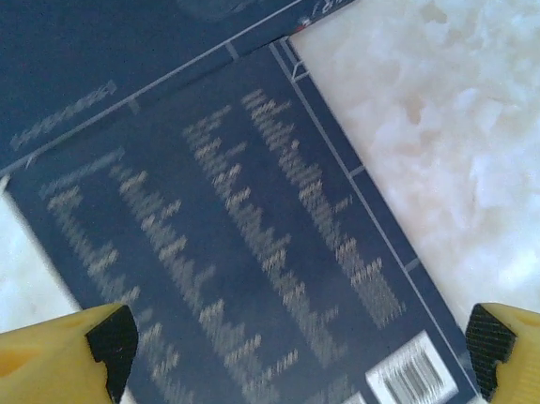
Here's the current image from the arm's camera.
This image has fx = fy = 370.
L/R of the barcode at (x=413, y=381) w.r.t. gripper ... right
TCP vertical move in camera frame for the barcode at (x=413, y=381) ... down
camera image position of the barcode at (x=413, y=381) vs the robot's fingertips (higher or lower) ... lower
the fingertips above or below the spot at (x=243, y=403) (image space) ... above
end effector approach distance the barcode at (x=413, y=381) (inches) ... 1.5
